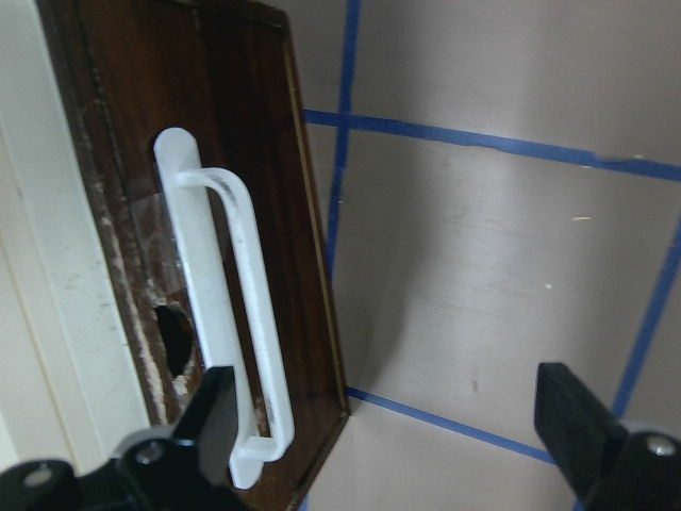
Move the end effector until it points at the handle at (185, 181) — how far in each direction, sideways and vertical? Left by 0.091 metres / up by 0.056 metres.
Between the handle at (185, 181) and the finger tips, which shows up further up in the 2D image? The handle at (185, 181).
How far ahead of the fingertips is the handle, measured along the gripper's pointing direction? 0.089 metres.
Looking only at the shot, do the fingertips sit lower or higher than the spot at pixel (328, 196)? Lower.
